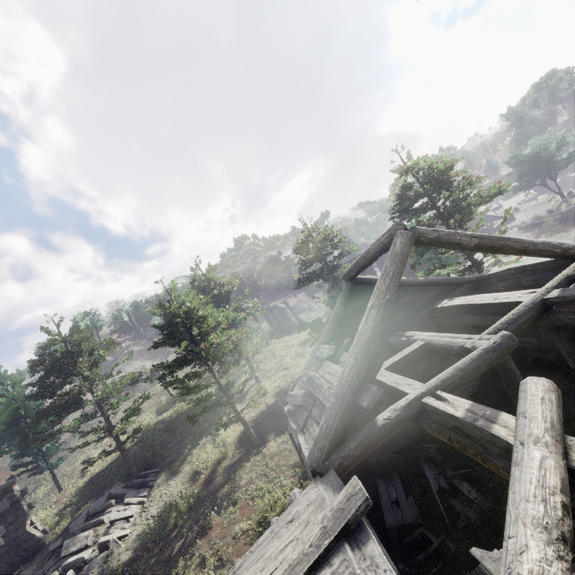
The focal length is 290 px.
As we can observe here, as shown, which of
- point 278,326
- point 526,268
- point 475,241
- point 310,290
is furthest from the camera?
point 310,290

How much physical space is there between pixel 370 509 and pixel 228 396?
8377 millimetres

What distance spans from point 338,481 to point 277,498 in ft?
26.7

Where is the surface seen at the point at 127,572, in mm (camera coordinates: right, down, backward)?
(-6241, 11100, -11188)

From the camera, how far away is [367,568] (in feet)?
10.4

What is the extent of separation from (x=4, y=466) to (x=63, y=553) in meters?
41.6

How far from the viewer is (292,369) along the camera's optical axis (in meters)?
24.8

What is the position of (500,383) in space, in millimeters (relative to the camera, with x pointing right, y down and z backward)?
(7851, 3521, -10578)

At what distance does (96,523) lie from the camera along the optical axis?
14.3 m

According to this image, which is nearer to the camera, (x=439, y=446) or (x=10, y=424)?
(x=439, y=446)

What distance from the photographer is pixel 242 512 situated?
434 inches

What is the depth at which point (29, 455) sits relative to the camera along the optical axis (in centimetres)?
2067

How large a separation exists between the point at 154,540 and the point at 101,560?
2791 mm

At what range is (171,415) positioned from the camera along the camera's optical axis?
2708cm

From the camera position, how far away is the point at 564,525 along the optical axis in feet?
7.73

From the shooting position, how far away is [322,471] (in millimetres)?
5180

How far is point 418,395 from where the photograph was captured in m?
5.70

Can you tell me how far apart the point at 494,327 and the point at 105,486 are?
79.9 ft

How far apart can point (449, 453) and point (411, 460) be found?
4.10 ft

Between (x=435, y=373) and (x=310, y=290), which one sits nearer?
(x=435, y=373)

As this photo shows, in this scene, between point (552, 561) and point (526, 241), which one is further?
point (526, 241)

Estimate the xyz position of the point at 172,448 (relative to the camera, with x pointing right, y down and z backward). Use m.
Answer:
(-7.93, 11.17, -19.91)

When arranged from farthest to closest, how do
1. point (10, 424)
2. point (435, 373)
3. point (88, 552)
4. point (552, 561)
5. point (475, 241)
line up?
point (10, 424) > point (88, 552) > point (435, 373) > point (475, 241) > point (552, 561)
